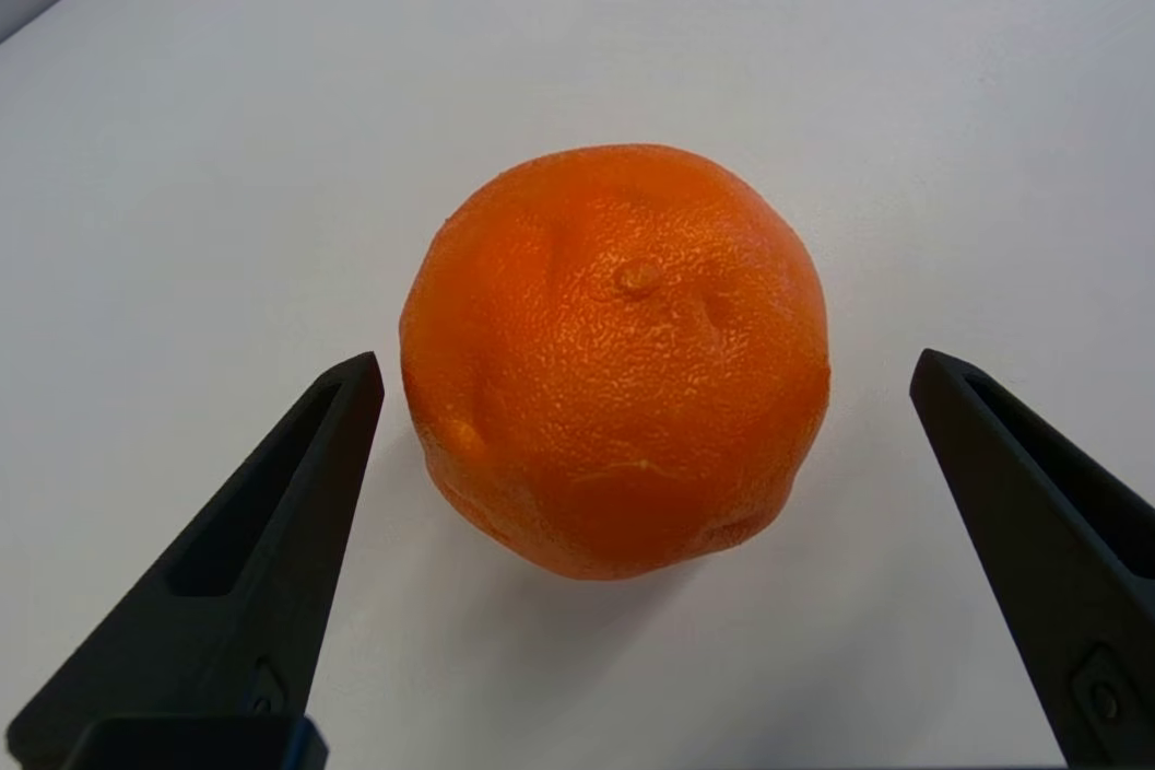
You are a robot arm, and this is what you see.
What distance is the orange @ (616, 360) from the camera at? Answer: 9.5 cm
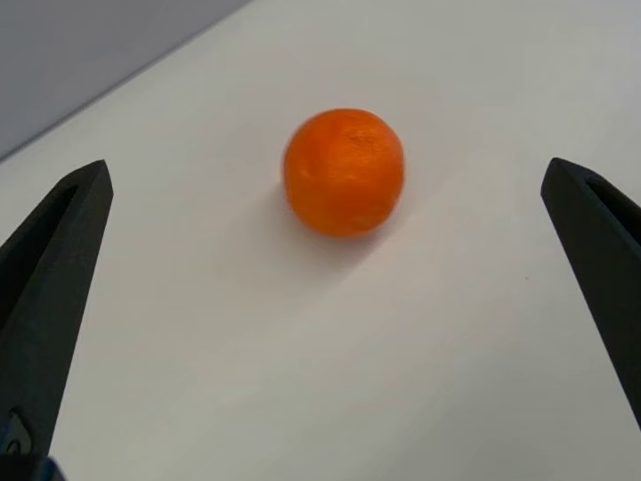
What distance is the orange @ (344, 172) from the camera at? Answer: 31.9 cm
